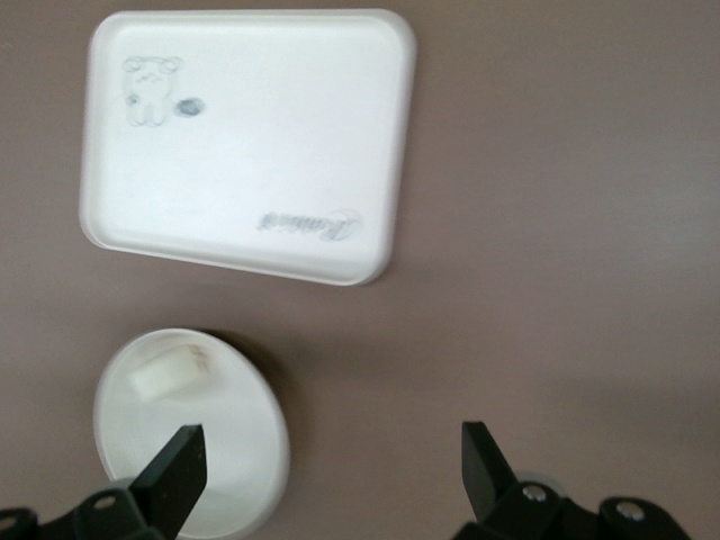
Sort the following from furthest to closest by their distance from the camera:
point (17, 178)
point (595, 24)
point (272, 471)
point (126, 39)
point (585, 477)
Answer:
point (17, 178)
point (126, 39)
point (272, 471)
point (585, 477)
point (595, 24)

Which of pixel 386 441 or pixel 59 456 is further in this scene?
pixel 59 456

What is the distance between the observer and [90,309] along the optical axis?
0.45m

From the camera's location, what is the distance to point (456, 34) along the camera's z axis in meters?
0.34

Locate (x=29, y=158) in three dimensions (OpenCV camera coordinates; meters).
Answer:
(-0.349, -0.119, 0.452)

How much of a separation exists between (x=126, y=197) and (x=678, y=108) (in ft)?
1.54

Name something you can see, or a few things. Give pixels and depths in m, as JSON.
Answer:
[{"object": "bun", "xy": [169, 370], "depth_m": 0.384}, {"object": "plate", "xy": [225, 439], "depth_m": 0.404}]

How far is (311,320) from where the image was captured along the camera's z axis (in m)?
0.39

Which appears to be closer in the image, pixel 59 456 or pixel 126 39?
pixel 126 39

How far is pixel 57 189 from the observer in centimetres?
44.5

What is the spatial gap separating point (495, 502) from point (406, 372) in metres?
0.26

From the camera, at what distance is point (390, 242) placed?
364 millimetres

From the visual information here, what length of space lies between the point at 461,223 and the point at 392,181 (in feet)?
0.22

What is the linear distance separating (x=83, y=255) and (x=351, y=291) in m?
0.29

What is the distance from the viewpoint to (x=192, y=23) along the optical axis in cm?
38.9

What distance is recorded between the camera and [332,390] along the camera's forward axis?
38.7 cm

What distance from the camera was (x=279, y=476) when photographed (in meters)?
0.38

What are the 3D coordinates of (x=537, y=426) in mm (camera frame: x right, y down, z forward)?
(139, 124, 346)
